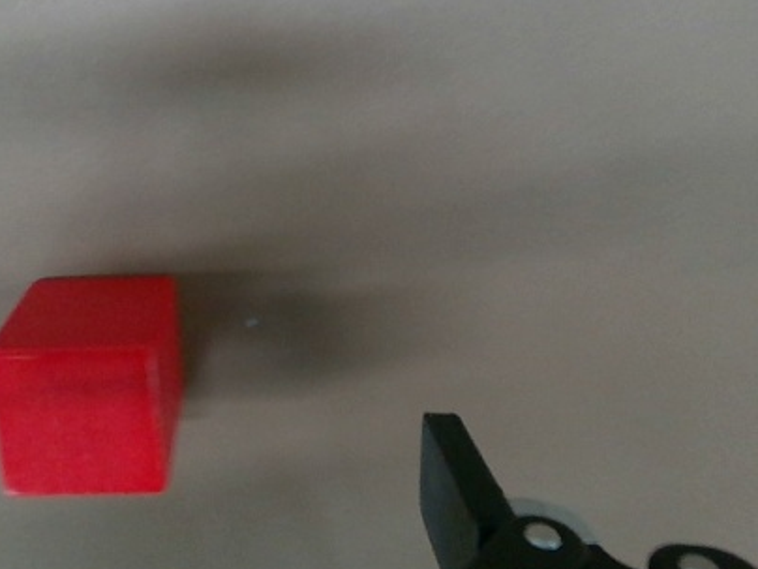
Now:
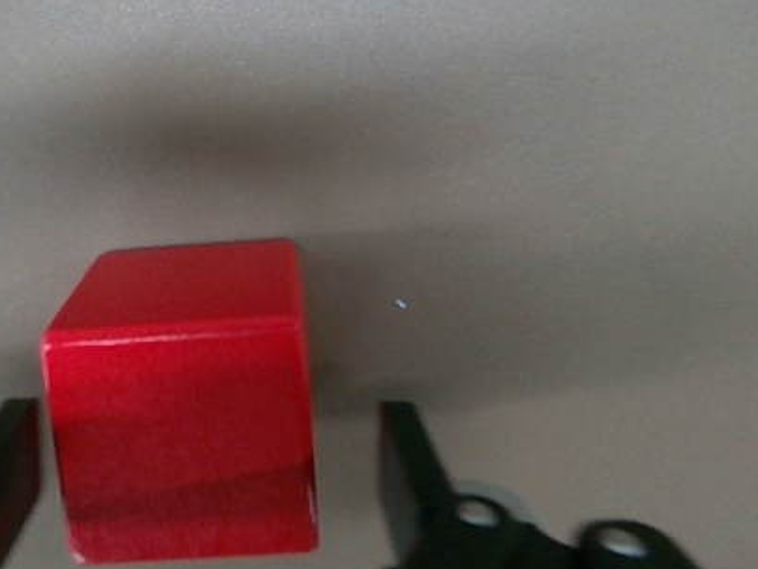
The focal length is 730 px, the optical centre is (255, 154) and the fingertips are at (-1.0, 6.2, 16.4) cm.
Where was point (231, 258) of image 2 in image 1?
[125, 292]
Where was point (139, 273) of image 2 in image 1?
[60, 300]
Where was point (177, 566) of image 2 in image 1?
[74, 497]
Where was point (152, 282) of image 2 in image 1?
[68, 308]
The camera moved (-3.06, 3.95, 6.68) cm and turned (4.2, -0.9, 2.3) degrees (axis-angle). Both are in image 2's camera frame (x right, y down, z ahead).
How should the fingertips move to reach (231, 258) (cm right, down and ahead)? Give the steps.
Same point in image 1: (125, 292)
Lens distortion: small
With the camera's turn undone = (125, 292) rotated by (-4.2, 0.9, -2.3) degrees = (141, 353)
Shift in y = 353 − 258 = 95 px
Pixels from centre = 353 − 154 = 199 px
Depth = (focal length × move down − pixels from centre × move ahead) / shift = (730 × 3.95 − 199 × 6.68) / 95 = (2883.5 − 1329.32) / 95 = 1554.18 / 95 = 16.4 cm
Right of the camera = (x − centre x) × depth / focal length = (231 − 255) × 16.4 / 730 = -0.5 cm
Down from the camera = (y − centre y) × depth / focal length = (258 − 154) × 16.4 / 730 = 2.3 cm
Offset = (right, down, depth) − fingertips = (-0.5, 2.3, 16.4) − (-1.0, 6.2, 16.4) = (0.5, -3.9, 0.0) cm
Between the fingers? no
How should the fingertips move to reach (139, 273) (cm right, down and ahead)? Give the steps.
Same point in image 1: (60, 300)
Lens distortion: small
With the camera's turn undone = (60, 300) rotated by (-4.2, 0.9, -2.3) degrees = (76, 364)
Shift in y = 364 − 273 = 91 px
Pixels from centre = 364 − 154 = 210 px
Depth = (focal length × move down − pixels from centre × move ahead) / shift = (730 × 3.95 − 210 × 6.68) / 91 = (2883.5 − 1402.8) / 91 = 1480.7 / 91 = 16.3 cm
Right of the camera = (x − centre x) × depth / focal length = (139 − 255) × 16.3 / 730 = -2.6 cm
Down from the camera = (y − centre y) × depth / focal length = (273 − 154) × 16.3 / 730 = 2.7 cm
Offset = (right, down, depth) − fingertips = (-2.6, 2.7, 16.3) − (-1.0, 6.2, 16.4) = (-1.6, -3.5, -0.1) cm
Between the fingers? no
